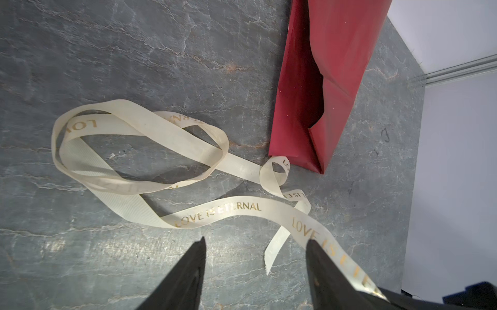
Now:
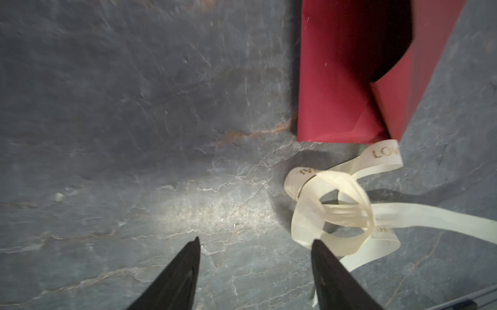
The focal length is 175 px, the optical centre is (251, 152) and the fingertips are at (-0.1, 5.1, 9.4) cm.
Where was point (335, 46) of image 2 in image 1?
[292, 108]
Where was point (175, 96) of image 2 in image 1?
[202, 112]
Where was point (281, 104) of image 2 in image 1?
[261, 132]
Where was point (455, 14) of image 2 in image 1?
[349, 107]
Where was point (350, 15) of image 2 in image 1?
[301, 94]
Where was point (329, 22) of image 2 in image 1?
[290, 95]
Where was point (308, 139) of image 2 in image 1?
[274, 154]
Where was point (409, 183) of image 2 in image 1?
[332, 202]
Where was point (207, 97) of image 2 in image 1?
[220, 117]
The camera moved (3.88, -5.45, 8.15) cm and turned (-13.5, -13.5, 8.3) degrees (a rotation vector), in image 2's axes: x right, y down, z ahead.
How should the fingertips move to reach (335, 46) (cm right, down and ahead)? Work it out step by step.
In image 1: (292, 108)
Lens distortion: small
Corrected for the turn = (292, 108) rotated by (13.5, 13.5, -8.3) degrees = (334, 44)
Disparity in y = 44 - 46 = -2 px, too small to triangulate
Depth ≈ 14.8 cm
Right of the camera ≈ 7.1 cm
Down from the camera ≈ -8.4 cm
Offset = (right, down, depth) - fingertips = (7.1, -8.4, 14.8) - (-0.1, 5.1, 9.4) = (7.2, -13.5, 5.4) cm
Would the fingertips close on that exact spot? no
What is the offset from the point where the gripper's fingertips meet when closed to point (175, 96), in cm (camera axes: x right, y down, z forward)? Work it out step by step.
In image 1: (202, 112)
Lens distortion: small
Corrected for the turn = (202, 112) rotated by (13.5, 13.5, -8.3) degrees = (234, 73)
Disparity in x = 234 - 175 = 59 px
Pixels from centre = 234 - 251 = -17 px
Depth = (focal length × move right - pixels from centre × move ahead) / disparity = (175 × 3.88 - (-17) × 8.15) / 59 = (679 - (-138.55)) / 59 = 817.55 / 59 = 13.9 cm
Right of the camera ≈ -6.1 cm
Down from the camera ≈ -4.2 cm
Offset = (right, down, depth) - fingertips = (-6.1, -4.2, 13.9) - (-0.1, 5.1, 9.4) = (-6.0, -9.3, 4.5) cm
Would the fingertips close on that exact spot? no
